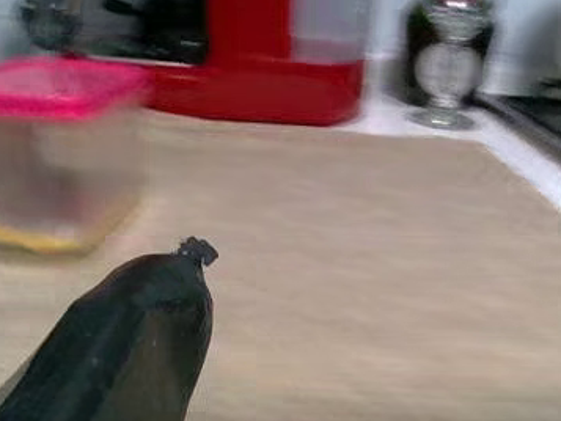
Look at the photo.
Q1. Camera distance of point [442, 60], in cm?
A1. 58.1 centimetres

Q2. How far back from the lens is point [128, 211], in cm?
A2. 30.8 centimetres

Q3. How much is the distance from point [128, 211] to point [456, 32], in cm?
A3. 37.0 centimetres

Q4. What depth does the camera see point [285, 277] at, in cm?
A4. 26.1 centimetres

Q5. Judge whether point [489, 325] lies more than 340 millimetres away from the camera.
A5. no

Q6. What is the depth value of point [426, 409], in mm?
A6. 200 millimetres

